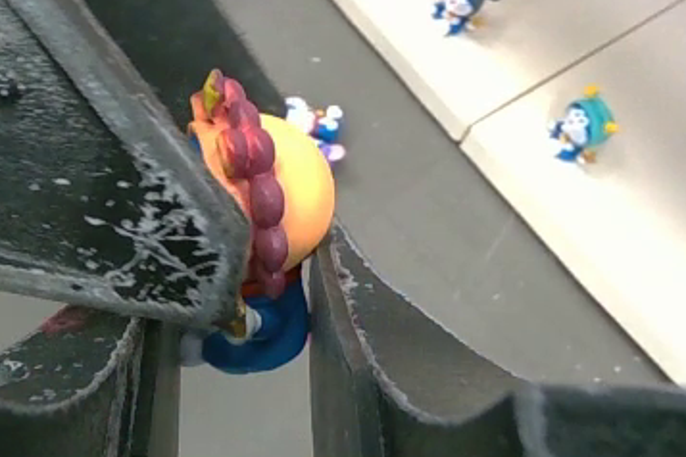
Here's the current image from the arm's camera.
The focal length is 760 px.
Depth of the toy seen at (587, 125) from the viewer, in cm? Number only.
44.3
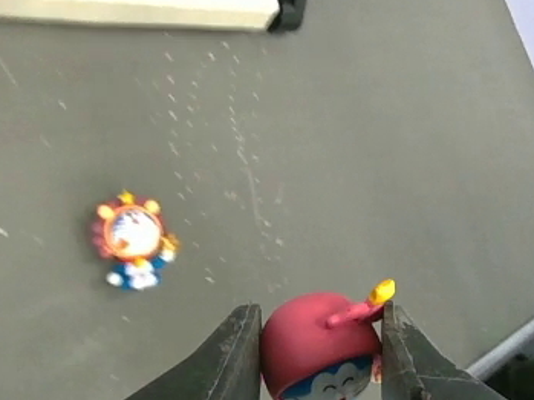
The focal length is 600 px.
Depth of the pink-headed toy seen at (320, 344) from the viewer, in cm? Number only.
13.1
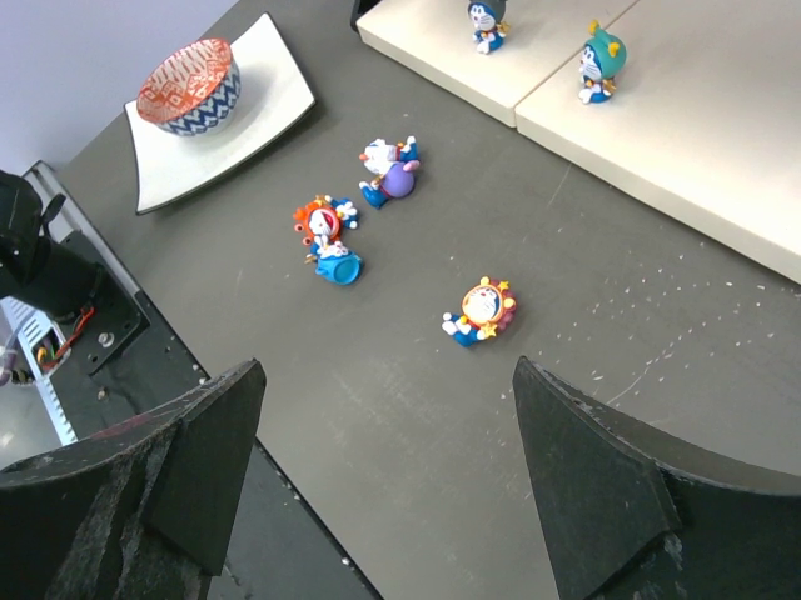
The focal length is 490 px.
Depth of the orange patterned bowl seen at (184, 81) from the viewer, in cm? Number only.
54.2
